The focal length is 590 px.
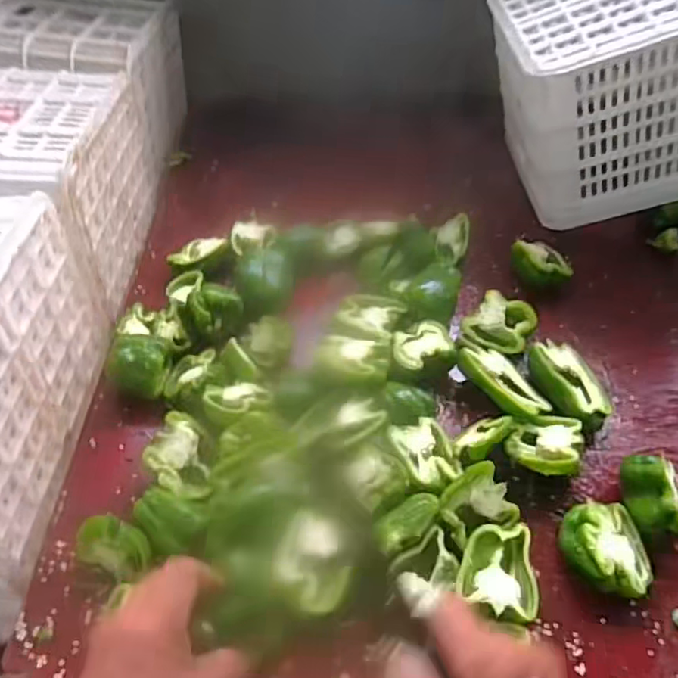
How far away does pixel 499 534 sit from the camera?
0.607 m

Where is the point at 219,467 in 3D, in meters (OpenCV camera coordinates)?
(-0.129, 0.139, 0.641)

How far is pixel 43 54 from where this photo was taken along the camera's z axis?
0.936 metres

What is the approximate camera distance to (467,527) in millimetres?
614

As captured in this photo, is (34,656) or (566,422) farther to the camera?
(566,422)

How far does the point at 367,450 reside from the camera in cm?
63.6

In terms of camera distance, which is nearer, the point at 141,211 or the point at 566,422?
the point at 566,422

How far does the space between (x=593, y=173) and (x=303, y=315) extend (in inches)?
19.68

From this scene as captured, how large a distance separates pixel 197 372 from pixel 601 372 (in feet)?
1.726

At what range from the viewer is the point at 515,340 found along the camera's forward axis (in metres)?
0.793

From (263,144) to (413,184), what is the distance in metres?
0.303

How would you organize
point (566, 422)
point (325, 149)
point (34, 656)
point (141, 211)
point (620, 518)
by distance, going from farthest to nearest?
point (325, 149), point (141, 211), point (566, 422), point (620, 518), point (34, 656)

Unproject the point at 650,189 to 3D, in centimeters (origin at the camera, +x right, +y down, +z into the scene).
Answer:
(48.9, -23.5, 92.7)

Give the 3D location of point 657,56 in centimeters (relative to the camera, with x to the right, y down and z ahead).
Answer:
(42.7, -37.9, 79.2)

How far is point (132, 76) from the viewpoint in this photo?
0.945 meters

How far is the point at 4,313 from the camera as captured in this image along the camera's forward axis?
59.1 centimetres

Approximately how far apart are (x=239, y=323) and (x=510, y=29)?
607 mm

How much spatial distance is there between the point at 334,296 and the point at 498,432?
33.5 centimetres

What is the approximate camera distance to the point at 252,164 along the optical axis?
3.699ft

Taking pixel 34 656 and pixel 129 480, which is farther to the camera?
pixel 129 480

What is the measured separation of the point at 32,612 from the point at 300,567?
0.264 meters

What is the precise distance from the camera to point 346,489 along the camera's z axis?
0.611m

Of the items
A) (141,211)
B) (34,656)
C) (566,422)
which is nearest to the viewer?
(34,656)
